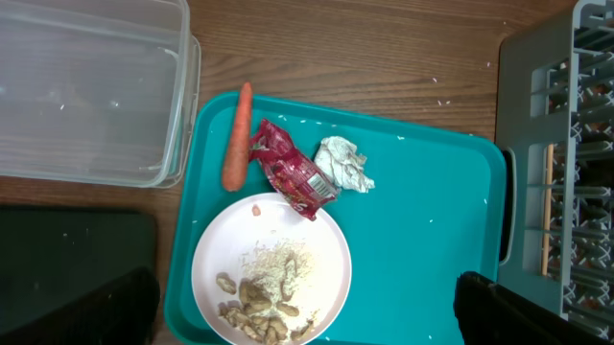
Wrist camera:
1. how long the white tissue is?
around 7.8 cm
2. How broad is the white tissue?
around 4.2 cm
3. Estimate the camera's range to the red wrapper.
around 37.6 cm
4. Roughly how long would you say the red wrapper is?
around 11.6 cm
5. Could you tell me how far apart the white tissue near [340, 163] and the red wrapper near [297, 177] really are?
around 5.4 cm
